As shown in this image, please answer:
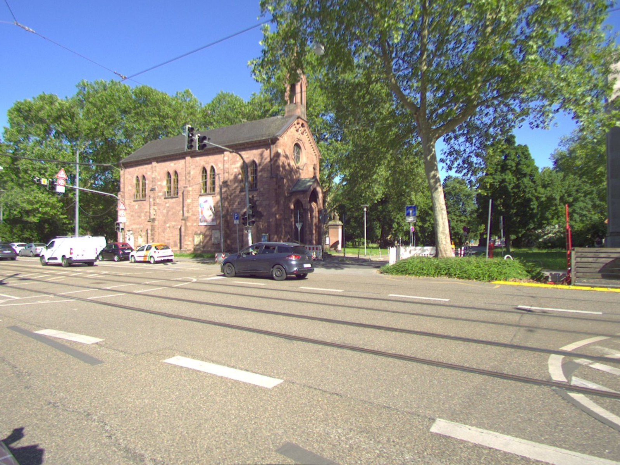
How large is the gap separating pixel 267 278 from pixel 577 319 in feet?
31.7

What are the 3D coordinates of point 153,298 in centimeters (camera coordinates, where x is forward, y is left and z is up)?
(1090, 455, -186)

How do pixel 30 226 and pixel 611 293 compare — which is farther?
pixel 30 226

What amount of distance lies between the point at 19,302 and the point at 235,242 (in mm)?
22932

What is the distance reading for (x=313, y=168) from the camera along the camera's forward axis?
37782 mm

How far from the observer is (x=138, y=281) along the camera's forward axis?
52.9 feet

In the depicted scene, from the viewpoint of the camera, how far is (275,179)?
31.0 meters

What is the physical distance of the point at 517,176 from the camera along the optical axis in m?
49.9

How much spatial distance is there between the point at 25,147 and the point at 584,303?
58.0 metres

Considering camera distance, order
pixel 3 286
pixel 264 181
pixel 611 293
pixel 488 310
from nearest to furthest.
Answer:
pixel 488 310 < pixel 611 293 < pixel 3 286 < pixel 264 181

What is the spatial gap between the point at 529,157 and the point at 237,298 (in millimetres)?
45677

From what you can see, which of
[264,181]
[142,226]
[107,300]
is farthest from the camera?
[142,226]

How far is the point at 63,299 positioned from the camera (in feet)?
35.3

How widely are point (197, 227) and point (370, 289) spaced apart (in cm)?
2482

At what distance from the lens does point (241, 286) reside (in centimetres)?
1428

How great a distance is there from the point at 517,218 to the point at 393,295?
43.3 meters

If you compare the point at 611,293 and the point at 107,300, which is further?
the point at 611,293

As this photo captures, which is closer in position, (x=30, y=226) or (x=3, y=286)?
(x=3, y=286)

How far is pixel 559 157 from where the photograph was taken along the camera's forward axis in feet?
236

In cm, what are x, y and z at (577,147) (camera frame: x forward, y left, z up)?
(6420, -4171, 1297)

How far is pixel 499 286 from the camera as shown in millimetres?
14924

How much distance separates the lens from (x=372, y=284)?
15.6 meters

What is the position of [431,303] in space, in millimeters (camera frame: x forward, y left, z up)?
(10076, -3060, -1752)
